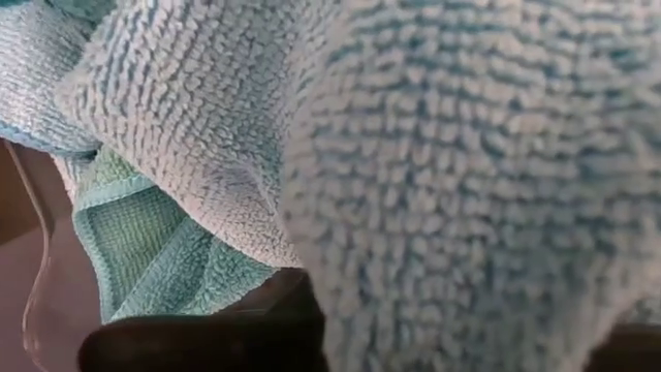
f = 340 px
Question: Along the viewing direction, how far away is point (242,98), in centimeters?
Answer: Close to 8 centimeters.

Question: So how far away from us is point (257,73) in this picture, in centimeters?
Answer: Around 8 centimeters.

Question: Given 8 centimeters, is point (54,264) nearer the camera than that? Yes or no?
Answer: no

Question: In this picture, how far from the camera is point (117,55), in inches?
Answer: It's 3 inches away.

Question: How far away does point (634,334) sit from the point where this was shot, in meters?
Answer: Maybe 0.04 meters.

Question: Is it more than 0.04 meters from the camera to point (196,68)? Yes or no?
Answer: yes

